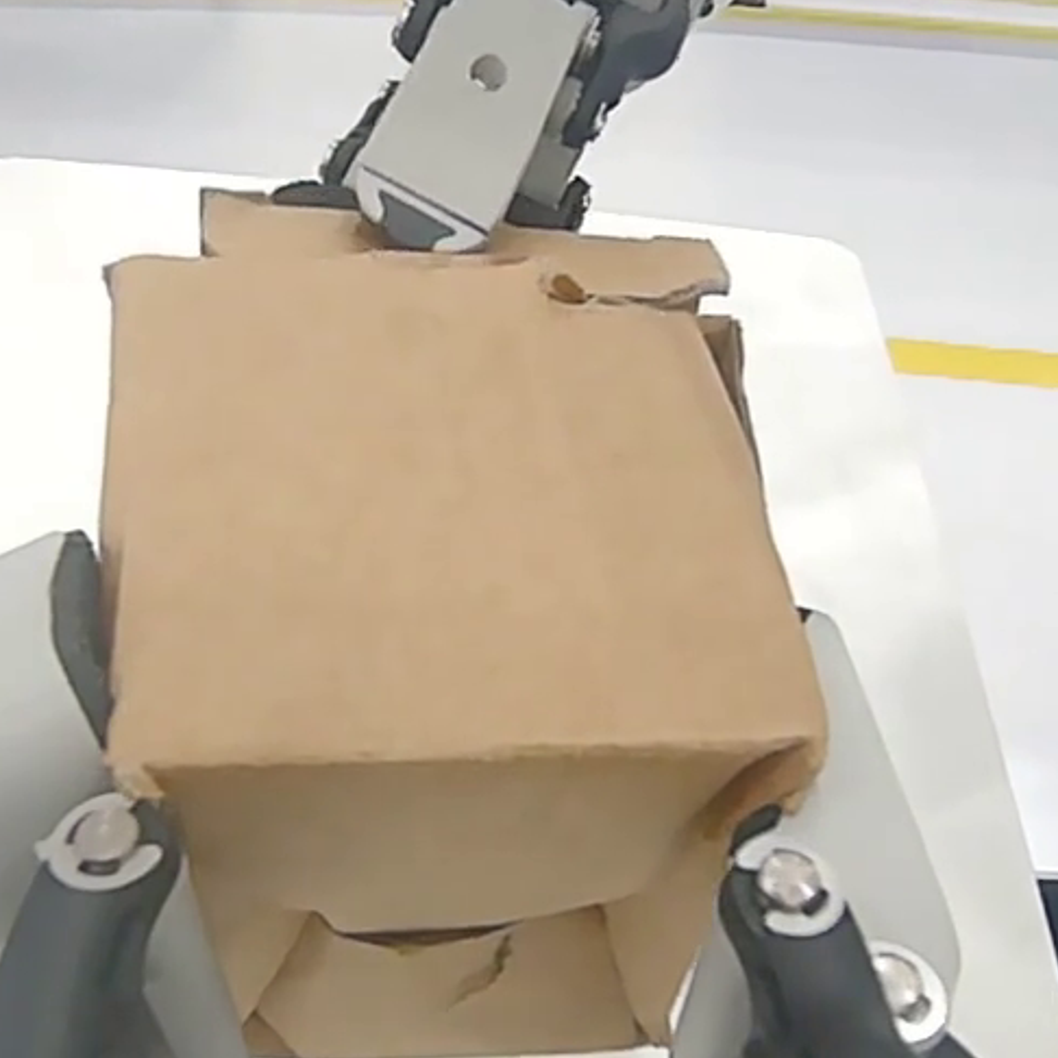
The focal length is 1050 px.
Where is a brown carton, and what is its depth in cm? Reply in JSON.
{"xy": [466, 665], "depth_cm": 10.7}
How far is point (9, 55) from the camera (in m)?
2.476
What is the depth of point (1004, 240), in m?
1.892
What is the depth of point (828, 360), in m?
0.574
